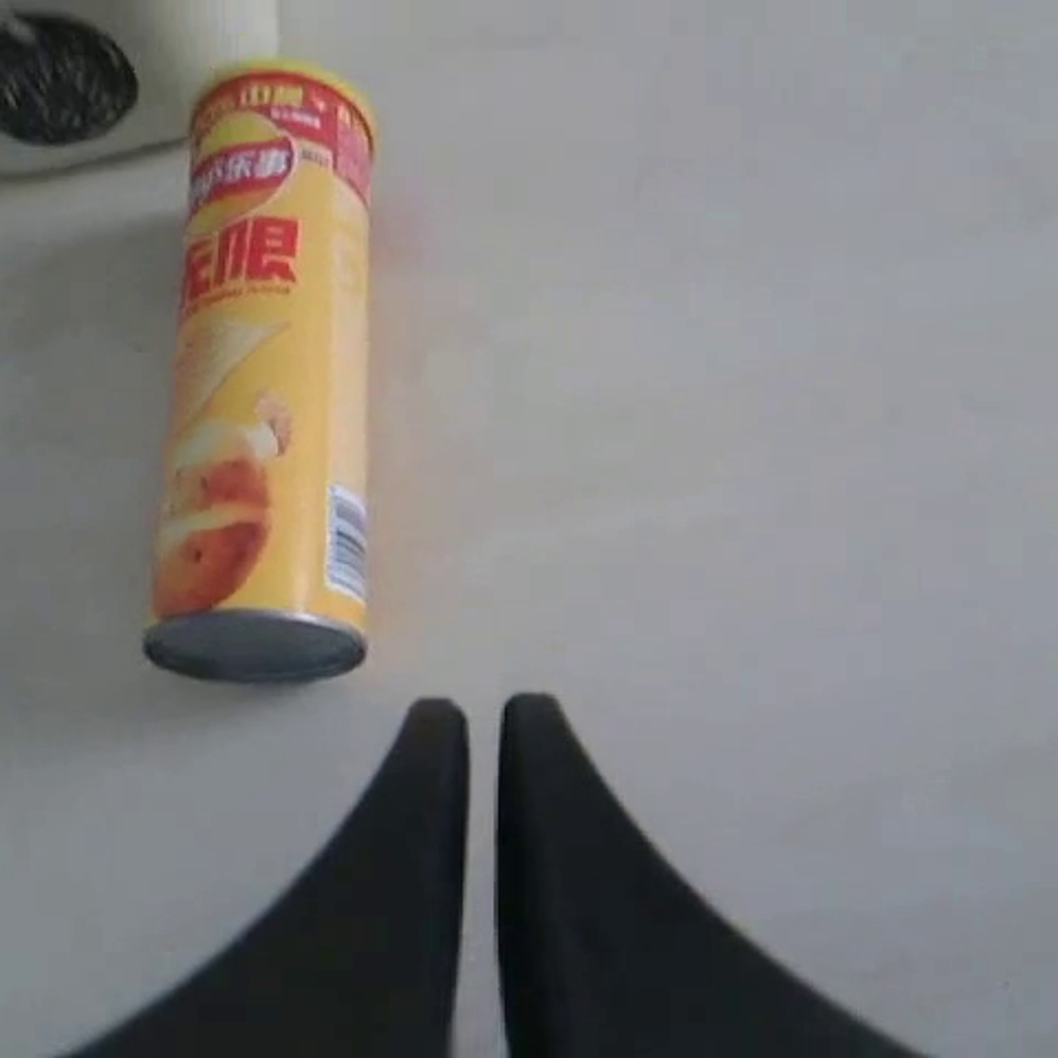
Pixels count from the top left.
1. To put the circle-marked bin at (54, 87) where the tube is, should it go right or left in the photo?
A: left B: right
B
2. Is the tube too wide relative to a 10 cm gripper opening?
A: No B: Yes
A
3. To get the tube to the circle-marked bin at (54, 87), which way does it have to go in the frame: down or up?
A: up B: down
A
